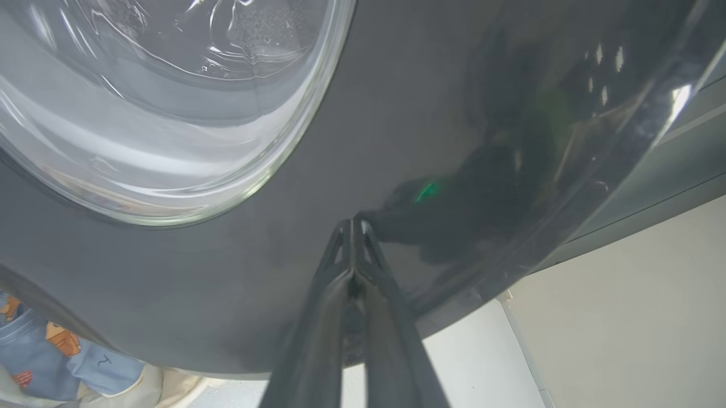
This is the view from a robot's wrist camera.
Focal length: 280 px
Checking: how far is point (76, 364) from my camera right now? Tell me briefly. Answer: Roughly 257 millimeters from the viewpoint.
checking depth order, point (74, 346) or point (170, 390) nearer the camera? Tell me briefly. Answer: It looks like point (74, 346) is nearer.
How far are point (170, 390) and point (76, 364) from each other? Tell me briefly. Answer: My estimate is 95 millimeters.
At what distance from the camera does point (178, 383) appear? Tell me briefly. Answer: Point (178, 383) sits about 310 millimeters away.
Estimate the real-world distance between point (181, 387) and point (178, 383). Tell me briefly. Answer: Just about 7 millimeters.
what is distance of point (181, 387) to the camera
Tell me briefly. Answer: It's roughly 305 millimeters from the lens.
